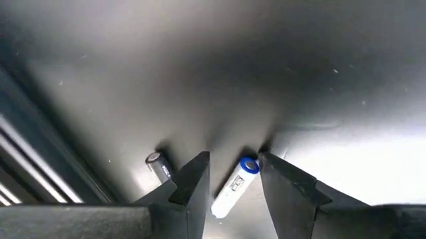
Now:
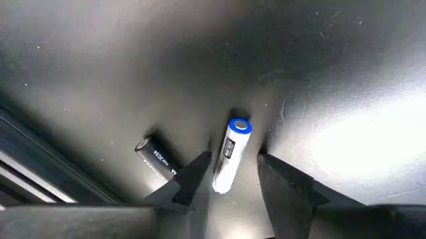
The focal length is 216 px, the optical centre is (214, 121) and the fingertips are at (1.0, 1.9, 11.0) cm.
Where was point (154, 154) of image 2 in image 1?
[162, 168]
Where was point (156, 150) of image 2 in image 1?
[165, 165]
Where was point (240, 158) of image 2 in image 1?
[242, 192]
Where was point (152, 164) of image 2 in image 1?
[159, 176]
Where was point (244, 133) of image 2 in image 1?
[252, 173]
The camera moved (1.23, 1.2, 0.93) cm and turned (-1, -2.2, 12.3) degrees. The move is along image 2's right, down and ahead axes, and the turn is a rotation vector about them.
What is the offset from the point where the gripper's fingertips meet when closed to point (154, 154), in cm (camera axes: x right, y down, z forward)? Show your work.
Match in image 1: (162, 168)
Lens distortion: small
With the camera's turn undone = (162, 168) rotated by (1, 2.2, -12.3) degrees = (181, 173)
Parallax in x = 181 - 154 = 27 px
Pixels from centre = 181 - 214 = -33 px
Depth = (focal length * move right - pixels from centre * move ahead) / parallax = (216 * 1.23 - (-33) * 0.93) / 27 = (265.68 - (-30.69)) / 27 = 296.37 / 27 = 11.0 cm
Right of the camera = (x - centre x) * depth / focal length = (154 - 214) * 11.0 / 216 = -3.1 cm
Down from the camera = (y - centre y) * depth / focal length = (154 - 121) * 11.0 / 216 = 1.7 cm
Offset = (right, down, depth) - fingertips = (-3.1, 1.7, 11.0) - (1.0, 1.9, 11.0) = (-4.1, -0.2, 0.0) cm
Between the fingers? maybe
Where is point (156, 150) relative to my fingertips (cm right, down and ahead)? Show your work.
Match in image 1: (165, 165)
Lens distortion: small
With the camera's turn undone = (165, 165) rotated by (1, 2.2, -12.3) degrees = (184, 169)
Parallax in x = 184 - 156 = 28 px
Pixels from centre = 184 - 214 = -30 px
Depth = (focal length * move right - pixels from centre * move ahead) / parallax = (216 * 1.23 - (-30) * 0.93) / 28 = (265.68 - (-27.9)) / 28 = 293.58 / 28 = 10.5 cm
Right of the camera = (x - centre x) * depth / focal length = (156 - 214) * 10.5 / 216 = -2.8 cm
Down from the camera = (y - centre y) * depth / focal length = (150 - 121) * 10.5 / 216 = 1.4 cm
Offset = (right, down, depth) - fingertips = (-2.8, 1.4, 10.5) - (1.0, 1.9, 11.0) = (-3.8, -0.5, -0.5) cm
Between the fingers? maybe
